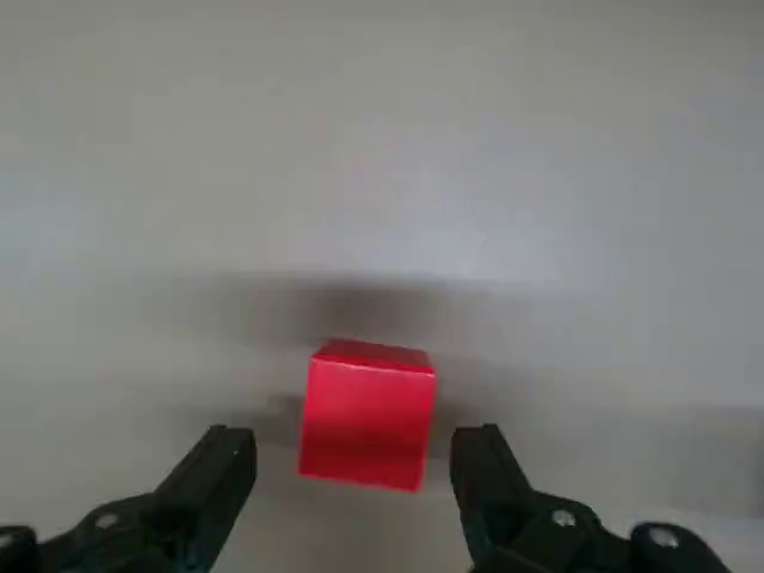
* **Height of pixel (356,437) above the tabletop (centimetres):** 4.6
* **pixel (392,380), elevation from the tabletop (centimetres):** 4.7
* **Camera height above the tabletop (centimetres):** 22.0
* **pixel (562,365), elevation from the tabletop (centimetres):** 0.0
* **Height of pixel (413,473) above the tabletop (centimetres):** 4.6
